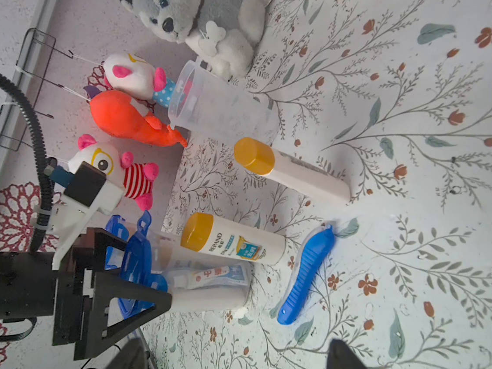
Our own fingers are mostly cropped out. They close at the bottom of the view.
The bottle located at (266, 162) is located 0.156 meters from the end effector's fingertips.
